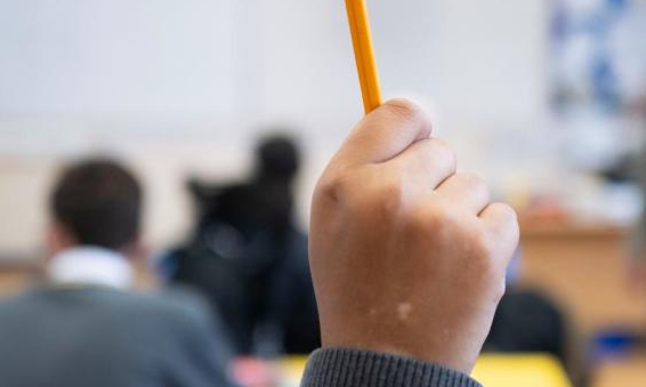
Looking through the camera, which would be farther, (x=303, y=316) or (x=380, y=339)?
(x=303, y=316)

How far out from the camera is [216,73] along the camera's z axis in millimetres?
7118

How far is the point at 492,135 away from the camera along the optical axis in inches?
276

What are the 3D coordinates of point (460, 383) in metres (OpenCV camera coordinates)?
(0.06, 0.08, 0.50)

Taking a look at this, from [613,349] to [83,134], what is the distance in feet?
12.3

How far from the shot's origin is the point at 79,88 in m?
7.18

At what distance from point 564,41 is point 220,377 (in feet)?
18.0

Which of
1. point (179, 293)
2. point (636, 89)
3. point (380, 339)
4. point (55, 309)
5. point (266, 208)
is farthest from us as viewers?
point (636, 89)

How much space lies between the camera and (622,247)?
186 inches

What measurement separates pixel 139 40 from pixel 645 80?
316cm

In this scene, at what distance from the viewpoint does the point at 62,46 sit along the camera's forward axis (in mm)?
7135

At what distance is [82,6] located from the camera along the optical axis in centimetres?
710

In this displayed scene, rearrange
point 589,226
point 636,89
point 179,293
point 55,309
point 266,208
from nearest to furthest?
point 55,309 → point 179,293 → point 266,208 → point 589,226 → point 636,89

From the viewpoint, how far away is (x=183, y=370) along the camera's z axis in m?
1.76

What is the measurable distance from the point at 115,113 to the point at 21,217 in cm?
90

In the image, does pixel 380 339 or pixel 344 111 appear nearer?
pixel 380 339

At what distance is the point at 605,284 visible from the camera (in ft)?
15.6

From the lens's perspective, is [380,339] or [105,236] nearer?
[380,339]

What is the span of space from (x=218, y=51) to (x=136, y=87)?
568mm

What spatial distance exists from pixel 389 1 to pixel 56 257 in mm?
5211

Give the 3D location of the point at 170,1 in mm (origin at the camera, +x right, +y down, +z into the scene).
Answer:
(-942, -1189, 7060)

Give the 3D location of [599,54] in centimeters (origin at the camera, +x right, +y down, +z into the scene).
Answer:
(171, -86, 690)

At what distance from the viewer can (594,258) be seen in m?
4.71
